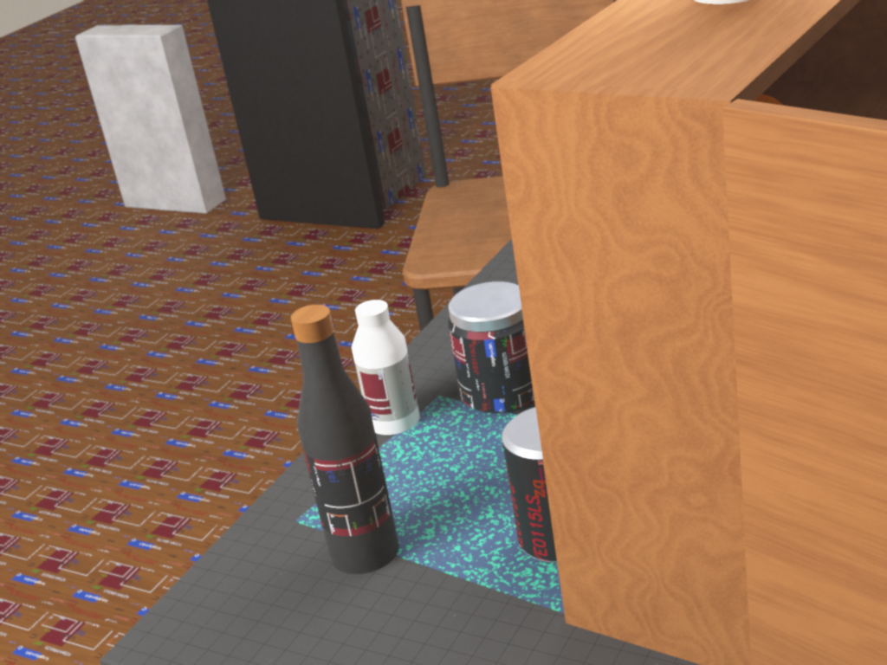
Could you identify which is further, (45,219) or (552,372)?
(45,219)

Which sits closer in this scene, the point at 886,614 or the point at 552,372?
the point at 886,614

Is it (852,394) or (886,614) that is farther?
(886,614)

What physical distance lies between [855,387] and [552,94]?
241mm

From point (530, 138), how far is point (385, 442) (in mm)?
523

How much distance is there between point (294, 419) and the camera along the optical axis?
2.758 metres

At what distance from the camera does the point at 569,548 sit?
0.942 m

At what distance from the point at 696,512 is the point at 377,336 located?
43.7cm

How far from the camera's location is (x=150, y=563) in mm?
2389

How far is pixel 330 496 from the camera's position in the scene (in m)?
1.038

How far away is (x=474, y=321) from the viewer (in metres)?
1.208

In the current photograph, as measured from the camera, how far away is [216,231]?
12.264 ft

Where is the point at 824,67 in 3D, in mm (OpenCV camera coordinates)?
(322, -224, 1093)

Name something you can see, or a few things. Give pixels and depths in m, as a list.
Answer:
- bottle (385, 370): 1.218 m

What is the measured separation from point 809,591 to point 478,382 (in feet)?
1.580

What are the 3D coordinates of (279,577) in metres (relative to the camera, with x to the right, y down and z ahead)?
(-0.138, 0.206, 1.087)

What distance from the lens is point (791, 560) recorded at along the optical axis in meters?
0.813

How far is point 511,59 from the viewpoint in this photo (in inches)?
95.27
